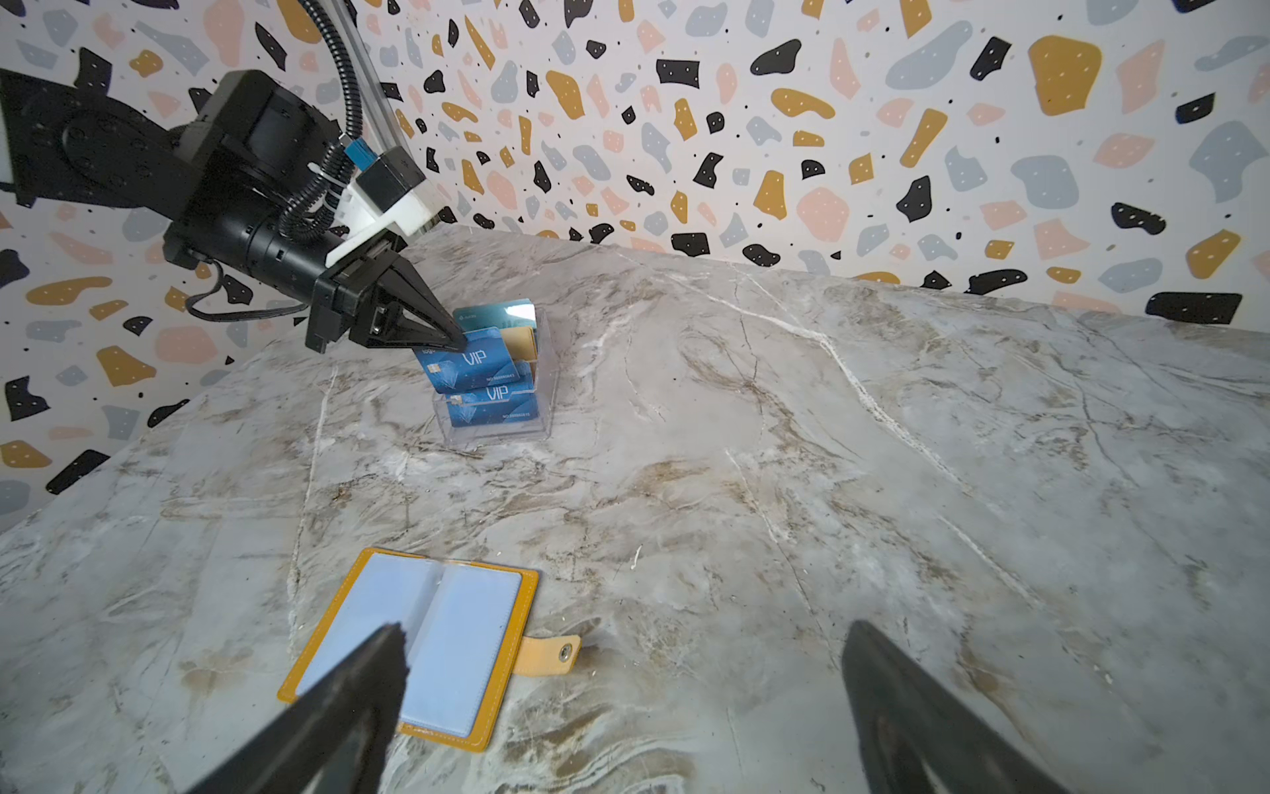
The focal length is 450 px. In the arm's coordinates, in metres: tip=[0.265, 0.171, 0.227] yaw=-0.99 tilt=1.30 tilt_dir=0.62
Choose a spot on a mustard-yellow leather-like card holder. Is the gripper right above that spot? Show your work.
Mustard-yellow leather-like card holder: at (473, 619)
Where the gripper would land: below the image
Error right in the image ≈ -0.137 m
Error up in the image ≈ 0.097 m
Image right, in the arm's axes = (cos(yaw), sin(yaw)) = (cos(-0.99), sin(-0.99)) = (0.549, -0.836)
Image up, in the arm's axes = (-sin(yaw), cos(yaw)) = (0.836, 0.549)
Move = error right × image right + error up × image up = -0.137 × (0.549, -0.836) + 0.097 × (0.836, 0.549) = (0.006, 0.168) m
Goal = tip + move = (0.265, 0.171) + (0.006, 0.168) = (0.271, 0.339) m
Distance to move = √(0.006² + 0.168²) = 0.168 m
Lined up (within 0.02 m)? 0.168 ≥ 0.02, so no
